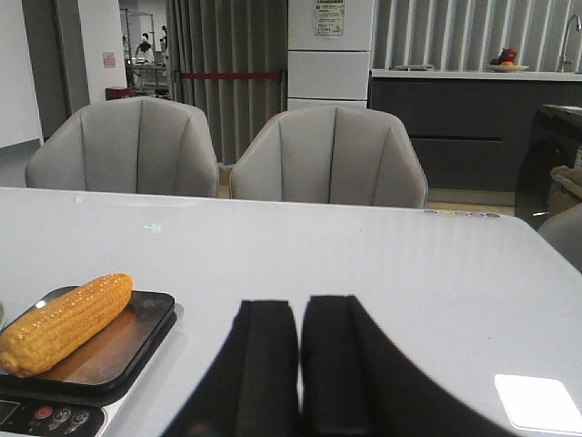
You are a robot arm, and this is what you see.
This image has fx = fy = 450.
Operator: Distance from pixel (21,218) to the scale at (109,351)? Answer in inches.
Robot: 21.3 inches.
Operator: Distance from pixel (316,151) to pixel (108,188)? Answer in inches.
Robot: 22.3 inches.
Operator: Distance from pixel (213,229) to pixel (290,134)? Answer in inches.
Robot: 19.2 inches.
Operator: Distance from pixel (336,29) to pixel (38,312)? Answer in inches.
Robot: 116.3 inches.
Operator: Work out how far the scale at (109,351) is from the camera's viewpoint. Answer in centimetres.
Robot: 38.1 centimetres.
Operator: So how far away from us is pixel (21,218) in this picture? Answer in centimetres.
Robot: 80.1 centimetres.
